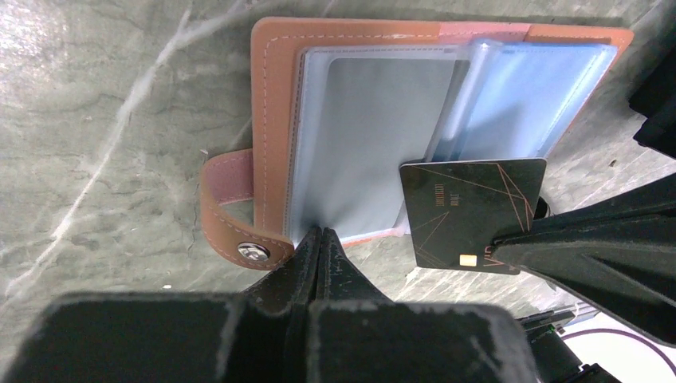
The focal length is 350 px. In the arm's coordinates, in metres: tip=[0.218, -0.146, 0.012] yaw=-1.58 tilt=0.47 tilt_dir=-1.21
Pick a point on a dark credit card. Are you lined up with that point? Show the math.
Dark credit card: at (470, 199)
Spot straight below the gripper: (321, 231)
Gap right in the image ~ 0.063 m
Gap up in the image ~ 0.011 m
Image right, in the arm's axes = (cos(yaw), sin(yaw)) = (cos(-1.58), sin(-1.58)) = (-0.009, -1.000)
Image up, in the arm's axes = (-sin(yaw), cos(yaw)) = (1.000, -0.009)
Move = gap right * image right + gap up * image up = 0.063 * (-0.009, -1.000) + 0.011 * (1.000, -0.009) = (0.010, -0.063) m
Goal = tip + move = (0.218, -0.146) + (0.010, -0.063) = (0.228, -0.209) m
Distance to move = sqrt(0.010**2 + (-0.063)**2) = 0.064 m
Lined up (within 0.02 m)? 0.064 >= 0.02, so no
